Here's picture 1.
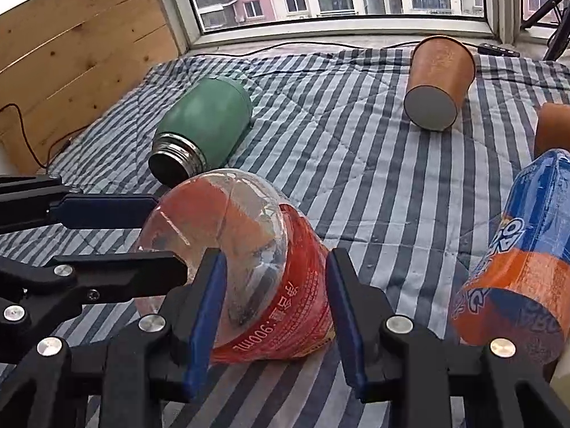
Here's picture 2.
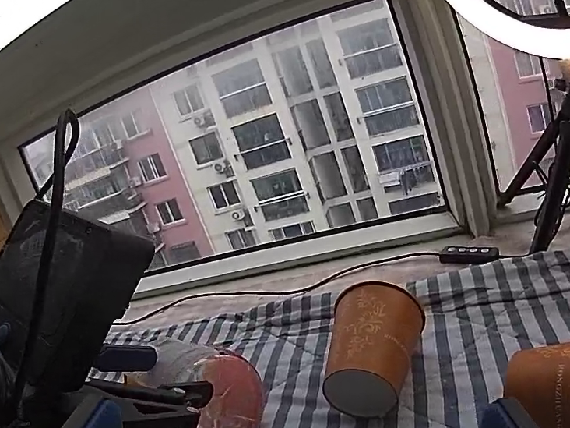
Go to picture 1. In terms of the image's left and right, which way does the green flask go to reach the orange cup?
right
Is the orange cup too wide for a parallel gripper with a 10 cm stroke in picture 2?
no
